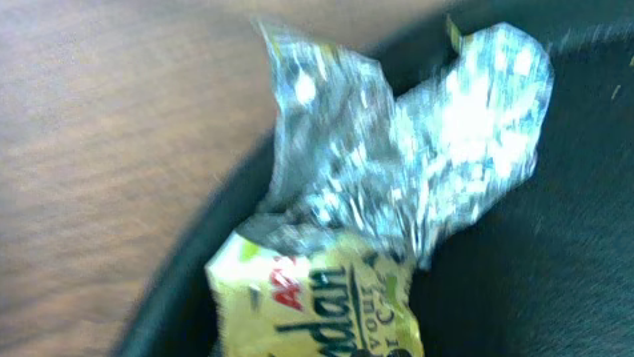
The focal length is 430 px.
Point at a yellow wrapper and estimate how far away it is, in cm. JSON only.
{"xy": [315, 307], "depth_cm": 10.0}
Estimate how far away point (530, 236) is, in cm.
12.1
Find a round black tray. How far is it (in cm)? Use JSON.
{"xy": [608, 304], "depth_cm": 11.4}
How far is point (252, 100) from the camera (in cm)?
14.7
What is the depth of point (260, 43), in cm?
15.4
